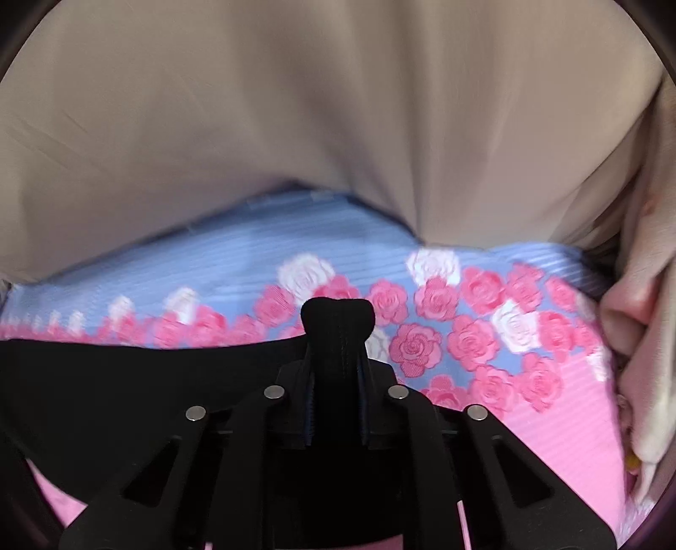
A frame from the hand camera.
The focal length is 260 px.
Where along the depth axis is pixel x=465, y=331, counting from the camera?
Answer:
13.9 cm.
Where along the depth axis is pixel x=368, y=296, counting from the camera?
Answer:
16.3 cm.
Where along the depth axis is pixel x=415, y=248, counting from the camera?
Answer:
17.9 cm.
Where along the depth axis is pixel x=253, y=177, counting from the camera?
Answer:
14.3 cm.
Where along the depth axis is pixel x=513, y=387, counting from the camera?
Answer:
11.1 cm.
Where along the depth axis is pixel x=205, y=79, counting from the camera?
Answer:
8.0 cm.
